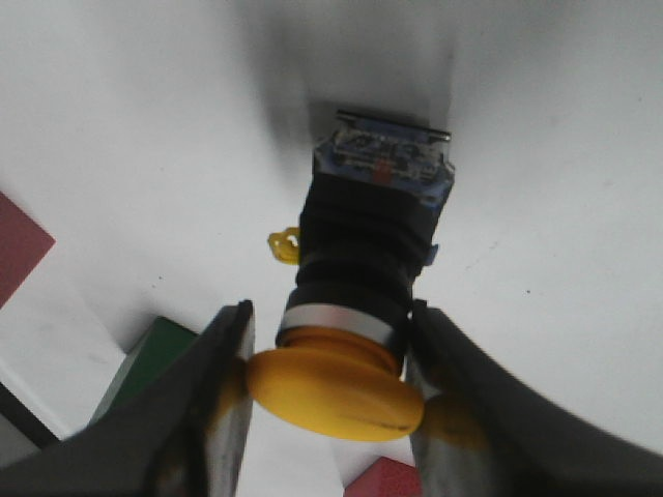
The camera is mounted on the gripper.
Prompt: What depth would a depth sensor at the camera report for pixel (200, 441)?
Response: 7.7 centimeters

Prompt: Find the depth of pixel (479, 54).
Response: 12.3 centimeters

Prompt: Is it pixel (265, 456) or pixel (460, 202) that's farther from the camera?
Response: Pixel (265, 456)

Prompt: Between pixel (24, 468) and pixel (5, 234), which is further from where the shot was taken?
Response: Pixel (5, 234)

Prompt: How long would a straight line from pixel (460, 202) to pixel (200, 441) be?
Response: 10.6 centimeters

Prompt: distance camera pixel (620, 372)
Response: 19.5 centimeters

